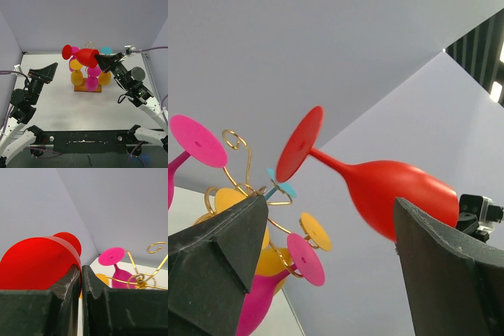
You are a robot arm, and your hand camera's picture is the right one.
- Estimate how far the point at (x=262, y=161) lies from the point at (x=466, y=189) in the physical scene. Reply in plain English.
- The distance separating the point at (x=466, y=189) and the point at (x=262, y=161) is roughly 67cm.
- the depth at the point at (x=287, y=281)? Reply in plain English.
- In this image, the depth of the point at (x=287, y=281) is roughly 94cm.
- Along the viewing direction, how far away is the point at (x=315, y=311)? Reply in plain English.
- In this image, the depth of the point at (x=315, y=311) is roughly 88cm.
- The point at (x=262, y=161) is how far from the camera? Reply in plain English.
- The estimated depth of the point at (x=262, y=161) from the camera is 94cm.
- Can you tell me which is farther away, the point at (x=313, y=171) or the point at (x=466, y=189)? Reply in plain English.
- Out of the point at (x=313, y=171) and the point at (x=466, y=189), the one further from the camera is the point at (x=313, y=171).
